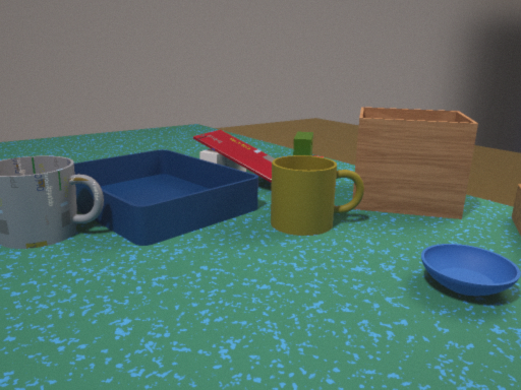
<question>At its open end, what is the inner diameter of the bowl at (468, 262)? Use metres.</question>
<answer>0.08 metres</answer>
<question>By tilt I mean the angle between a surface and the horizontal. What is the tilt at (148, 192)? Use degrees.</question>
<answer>0°</answer>
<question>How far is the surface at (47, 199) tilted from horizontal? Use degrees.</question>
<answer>87°</answer>
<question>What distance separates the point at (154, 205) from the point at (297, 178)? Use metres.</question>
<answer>0.16 metres</answer>
